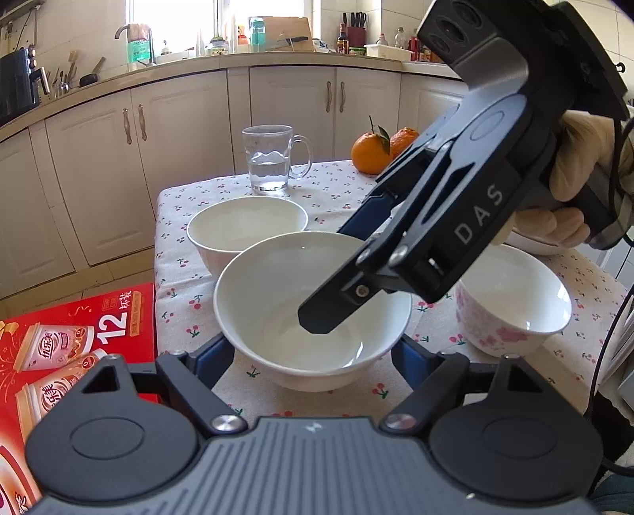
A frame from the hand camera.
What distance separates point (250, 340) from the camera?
About 15.9 cm.
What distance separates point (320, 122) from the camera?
About 120.1 cm.
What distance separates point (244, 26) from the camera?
About 113.9 cm.
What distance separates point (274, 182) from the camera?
About 45.3 cm.
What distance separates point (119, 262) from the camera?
About 110.5 cm.
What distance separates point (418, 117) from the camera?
About 122.7 cm.
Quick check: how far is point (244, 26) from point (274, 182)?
About 135.2 cm.
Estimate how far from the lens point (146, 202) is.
About 104.5 cm.
